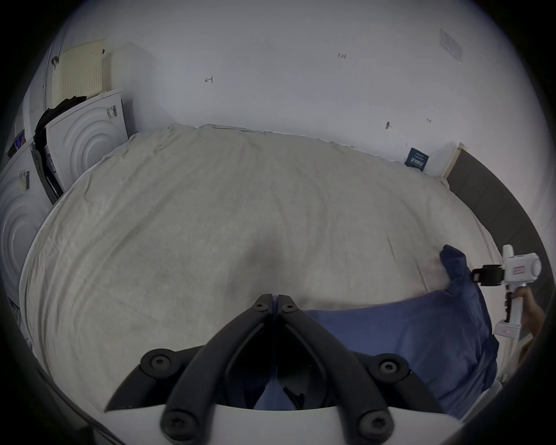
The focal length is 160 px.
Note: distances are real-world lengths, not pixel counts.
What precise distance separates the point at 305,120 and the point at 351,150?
276 mm

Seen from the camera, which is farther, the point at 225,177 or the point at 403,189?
the point at 403,189

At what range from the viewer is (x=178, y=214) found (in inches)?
10.44

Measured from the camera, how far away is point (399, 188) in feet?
1.55

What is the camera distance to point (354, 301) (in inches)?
7.85

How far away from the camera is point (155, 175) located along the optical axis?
345 millimetres

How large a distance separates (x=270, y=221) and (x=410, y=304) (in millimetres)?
284

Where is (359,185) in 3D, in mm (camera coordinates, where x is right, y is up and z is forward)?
(230, 106, 422)

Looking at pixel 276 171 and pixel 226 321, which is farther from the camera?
pixel 276 171

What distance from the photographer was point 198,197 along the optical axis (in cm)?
30.3

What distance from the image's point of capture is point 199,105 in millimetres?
686

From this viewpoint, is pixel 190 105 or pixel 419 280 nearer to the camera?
pixel 419 280

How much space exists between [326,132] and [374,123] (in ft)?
0.91

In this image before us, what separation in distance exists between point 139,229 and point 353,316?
37.0 centimetres

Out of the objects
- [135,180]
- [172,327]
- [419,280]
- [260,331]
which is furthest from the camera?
[135,180]

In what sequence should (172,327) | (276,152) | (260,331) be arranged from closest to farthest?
(260,331), (172,327), (276,152)

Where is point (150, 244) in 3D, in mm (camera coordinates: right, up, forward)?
(-207, -35, 214)

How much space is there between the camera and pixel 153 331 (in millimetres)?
136

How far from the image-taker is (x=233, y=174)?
374 millimetres

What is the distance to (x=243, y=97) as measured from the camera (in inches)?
26.09

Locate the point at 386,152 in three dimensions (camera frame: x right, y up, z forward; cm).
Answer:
(63.6, 41.4, 77.5)

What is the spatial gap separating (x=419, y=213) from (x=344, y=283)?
391 millimetres

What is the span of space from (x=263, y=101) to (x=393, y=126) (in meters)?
0.71
